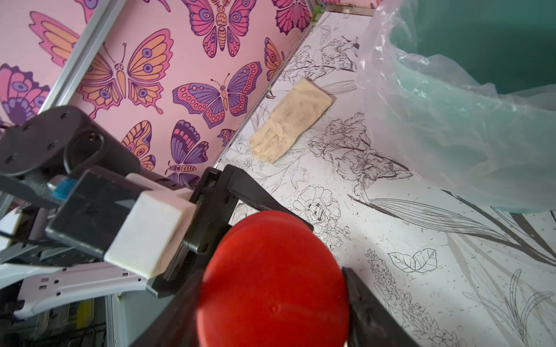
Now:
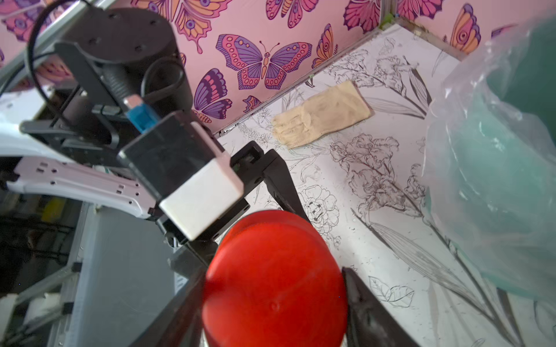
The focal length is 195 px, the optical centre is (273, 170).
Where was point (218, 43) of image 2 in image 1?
[174, 97]
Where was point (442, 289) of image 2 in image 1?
[460, 236]
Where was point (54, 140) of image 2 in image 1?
[31, 257]
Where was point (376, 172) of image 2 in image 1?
[357, 150]
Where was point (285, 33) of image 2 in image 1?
[230, 63]
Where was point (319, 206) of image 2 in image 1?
[318, 205]
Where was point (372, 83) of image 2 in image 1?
[324, 71]
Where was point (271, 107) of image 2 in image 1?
[244, 132]
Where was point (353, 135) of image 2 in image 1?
[324, 125]
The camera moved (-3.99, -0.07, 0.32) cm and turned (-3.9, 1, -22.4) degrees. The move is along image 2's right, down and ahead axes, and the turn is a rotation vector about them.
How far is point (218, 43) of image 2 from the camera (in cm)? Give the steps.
Match in image 1: (174, 97)
Lens distortion: small, but non-square pixels can throw off triangulation
Depth by eye ≈ 53.4 cm
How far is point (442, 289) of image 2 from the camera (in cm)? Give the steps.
Match in image 1: (460, 236)
Lens distortion: small, but non-square pixels can throw off triangulation
Depth by eye ≈ 30.5 cm
